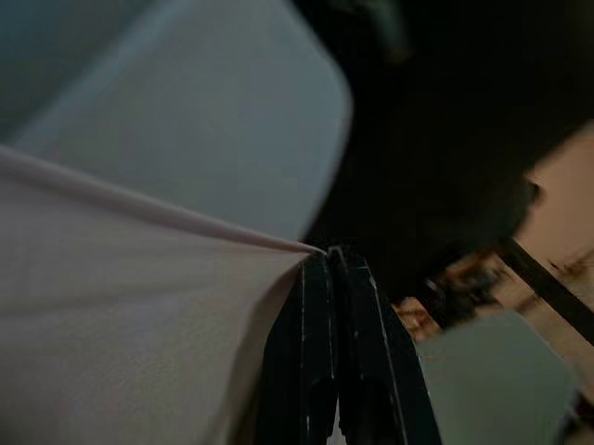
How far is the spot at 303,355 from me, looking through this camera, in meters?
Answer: about 0.070 meters
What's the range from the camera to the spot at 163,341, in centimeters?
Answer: about 8.6 centimeters
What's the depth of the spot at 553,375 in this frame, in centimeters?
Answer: about 84.0 centimeters
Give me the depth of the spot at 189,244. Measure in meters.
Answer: about 0.101 meters
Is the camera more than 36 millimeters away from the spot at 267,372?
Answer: yes
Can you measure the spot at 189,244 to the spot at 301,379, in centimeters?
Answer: about 5.0 centimeters
